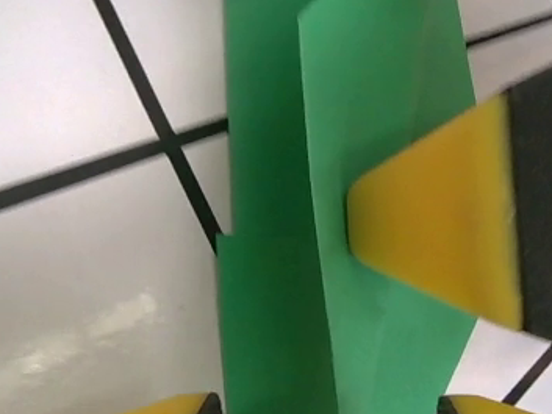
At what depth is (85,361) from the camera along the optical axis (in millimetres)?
113

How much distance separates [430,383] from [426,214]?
0.069 metres

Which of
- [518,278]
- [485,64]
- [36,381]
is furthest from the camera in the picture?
[485,64]

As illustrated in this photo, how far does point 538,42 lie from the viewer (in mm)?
236

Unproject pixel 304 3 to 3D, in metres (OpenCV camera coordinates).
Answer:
(0.008, -0.055, 0.167)

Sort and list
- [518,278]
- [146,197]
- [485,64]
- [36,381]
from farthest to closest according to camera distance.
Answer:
[485,64] → [146,197] → [36,381] → [518,278]

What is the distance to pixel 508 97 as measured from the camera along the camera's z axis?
85 mm

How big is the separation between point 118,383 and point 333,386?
0.047m

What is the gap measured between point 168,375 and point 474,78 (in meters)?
0.143

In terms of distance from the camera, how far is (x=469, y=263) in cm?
9.2

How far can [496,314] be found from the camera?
8.8 cm

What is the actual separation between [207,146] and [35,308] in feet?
0.164

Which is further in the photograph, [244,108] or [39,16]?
[244,108]

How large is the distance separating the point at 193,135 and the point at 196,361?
49mm

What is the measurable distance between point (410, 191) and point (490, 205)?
1.8 cm

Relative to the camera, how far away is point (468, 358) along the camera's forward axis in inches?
6.53

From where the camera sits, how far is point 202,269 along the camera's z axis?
13.1cm

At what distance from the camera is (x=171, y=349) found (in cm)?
12.2

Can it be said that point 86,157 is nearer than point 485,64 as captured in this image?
Yes

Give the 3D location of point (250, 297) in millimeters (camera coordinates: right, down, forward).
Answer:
(-5, 19, 134)

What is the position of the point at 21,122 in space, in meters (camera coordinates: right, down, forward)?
(-0.047, -0.016, 0.119)

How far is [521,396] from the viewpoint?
0.570 ft

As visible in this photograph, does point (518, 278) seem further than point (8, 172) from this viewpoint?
No
